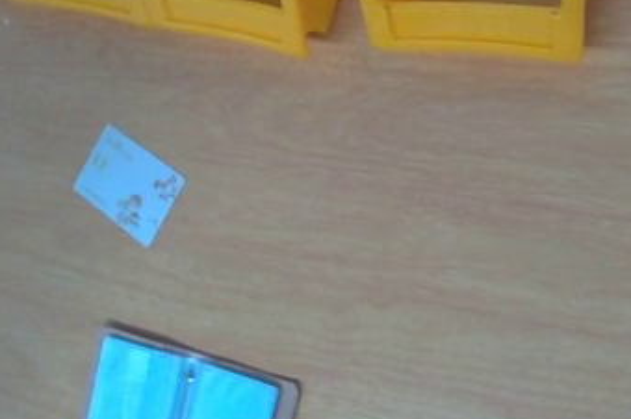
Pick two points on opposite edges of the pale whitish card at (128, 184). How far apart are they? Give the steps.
True size: about 5.4 cm
Edges: (106, 216), (150, 154)
Size in the image = sqrt((150 - 106)^2 + (216 - 154)^2) = 76 px
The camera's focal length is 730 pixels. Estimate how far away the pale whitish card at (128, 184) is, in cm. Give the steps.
Distance from the camera = focal length * true size / size in the image = 730 * 5.4 / 76 = 51.9 cm
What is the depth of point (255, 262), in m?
0.456
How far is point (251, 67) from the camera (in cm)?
47.6
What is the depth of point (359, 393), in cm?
41.7
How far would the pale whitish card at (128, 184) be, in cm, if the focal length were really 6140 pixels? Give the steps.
Distance from the camera = focal length * true size / size in the image = 6140 * 5.4 / 76 = 436.3 cm
